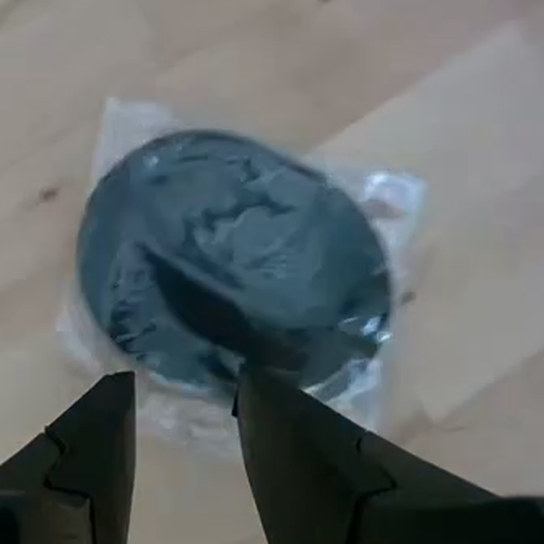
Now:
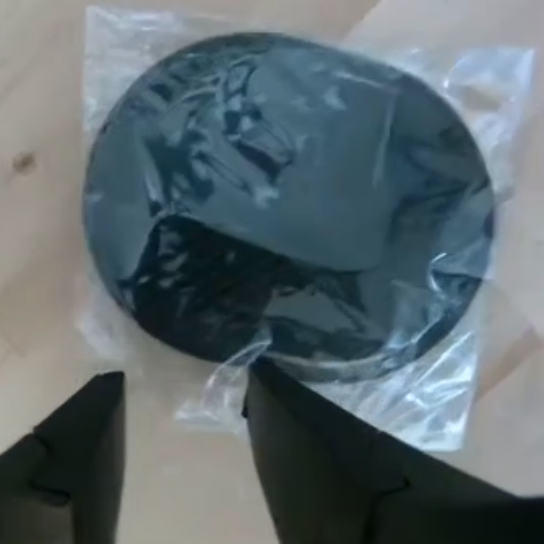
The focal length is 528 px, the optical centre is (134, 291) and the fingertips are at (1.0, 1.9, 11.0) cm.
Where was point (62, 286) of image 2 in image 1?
[51, 295]
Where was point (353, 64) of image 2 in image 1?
[288, 165]
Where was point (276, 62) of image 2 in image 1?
[236, 155]
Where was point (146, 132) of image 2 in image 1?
[138, 189]
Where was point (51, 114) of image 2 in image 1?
[75, 163]
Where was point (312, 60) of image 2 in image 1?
[261, 158]
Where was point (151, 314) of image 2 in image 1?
[122, 329]
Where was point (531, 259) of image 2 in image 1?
[426, 352]
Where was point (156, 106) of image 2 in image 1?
[146, 171]
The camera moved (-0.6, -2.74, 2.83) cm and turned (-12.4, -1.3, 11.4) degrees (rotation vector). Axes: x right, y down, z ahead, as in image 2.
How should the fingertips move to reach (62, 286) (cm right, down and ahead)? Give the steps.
Same point in image 1: (51, 295)
Lens distortion: small
With the camera's turn undone = (51, 295) rotated by (12.4, 1.3, -11.4) degrees = (53, 196)
Shift in y = 196 − 286 = -90 px
Pixels from centre = 196 − 291 = -95 px
Depth = (focal length × move down − pixels from centre × move ahead) ÷ shift = (528 × (-2.74) − (-95) × 2.83) ÷ (-90) = (-1446.72 − (-268.85)) ÷ (-90) = -1177.87 ÷ (-90) = 13.1 cm
Right of the camera = (x − centre x) × depth ÷ focal length = (62 − 134) × 13.1 ÷ 528 = -1.8 cm
Down from the camera = (y − centre y) × depth ÷ focal length = (286 − 291) × 13.1 ÷ 528 = -0.1 cm
Offset = (right, down, depth) − fingertips = (-1.8, -0.1, 13.1) − (1.0, 1.9, 11.0) = (-2.8, -2.0, 2.1) cm
Between the fingers? no
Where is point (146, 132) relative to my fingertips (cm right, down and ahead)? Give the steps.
Same point in image 1: (138, 189)
Lens distortion: small
With the camera's turn undone = (138, 189) rotated by (12.4, 1.3, -11.4) degrees = (117, 64)
Shift in y = 64 − 132 = -68 px
Pixels from centre = 64 − 291 = -227 px
Depth = (focal length × move down − pixels from centre × move ahead) ÷ shift = (528 × (-2.74) − (-227) × 2.83) ÷ (-68) = (-1446.72 − (-642.41)) ÷ (-68) = -804.31 ÷ (-68) = 11.8 cm
Right of the camera = (x − centre x) × depth ÷ focal length = (146 − 134) × 11.8 ÷ 528 = 0.3 cm
Down from the camera = (y − centre y) × depth ÷ focal length = (132 − 291) × 11.8 ÷ 528 = -3.6 cm
Offset = (right, down, depth) − fingertips = (0.3, -3.6, 11.8) − (1.0, 1.9, 11.0) = (-0.7, -5.5, 0.8) cm
Between the fingers? no
